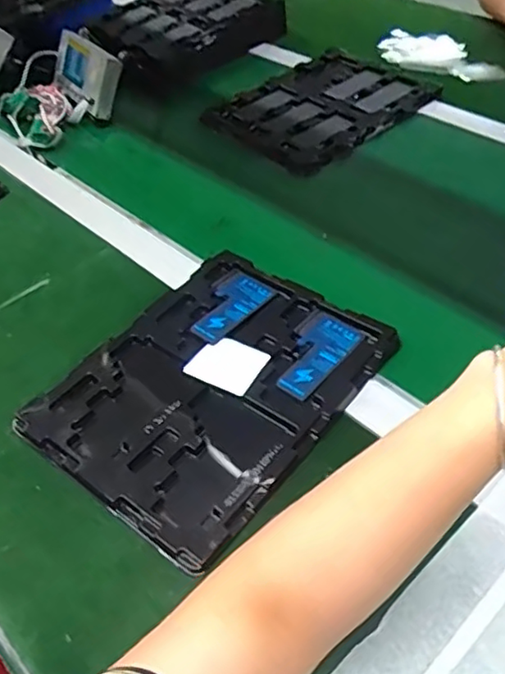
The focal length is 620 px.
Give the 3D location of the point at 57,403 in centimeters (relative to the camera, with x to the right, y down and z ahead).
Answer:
(-16.8, 5.8, 53.4)

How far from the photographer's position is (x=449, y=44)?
3.191 feet

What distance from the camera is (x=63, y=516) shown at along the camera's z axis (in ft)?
1.520

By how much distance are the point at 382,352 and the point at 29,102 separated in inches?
25.91

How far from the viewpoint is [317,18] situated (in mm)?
1078

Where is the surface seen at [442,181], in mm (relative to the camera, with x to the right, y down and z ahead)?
(230, -188, 749)

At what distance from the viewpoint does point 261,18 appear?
1.052 metres

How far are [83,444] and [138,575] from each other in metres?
0.123

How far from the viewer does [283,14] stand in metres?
1.083

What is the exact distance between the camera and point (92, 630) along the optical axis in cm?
41.3

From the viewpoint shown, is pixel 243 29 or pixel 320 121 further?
pixel 243 29

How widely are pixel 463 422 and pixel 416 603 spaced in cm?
16.0

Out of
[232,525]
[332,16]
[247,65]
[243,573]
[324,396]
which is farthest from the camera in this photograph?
[332,16]

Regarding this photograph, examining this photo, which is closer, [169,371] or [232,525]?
[232,525]

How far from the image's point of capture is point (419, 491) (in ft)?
1.049

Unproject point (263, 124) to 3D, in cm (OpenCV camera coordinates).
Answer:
(1.5, -29.2, 85.1)

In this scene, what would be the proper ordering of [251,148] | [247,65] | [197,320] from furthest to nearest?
[247,65], [251,148], [197,320]

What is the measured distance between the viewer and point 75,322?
643 mm

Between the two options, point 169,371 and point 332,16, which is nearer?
point 169,371

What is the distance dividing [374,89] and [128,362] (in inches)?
22.82

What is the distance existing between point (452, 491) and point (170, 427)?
0.253m

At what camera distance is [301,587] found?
1.059 ft

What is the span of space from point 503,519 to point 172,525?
239mm
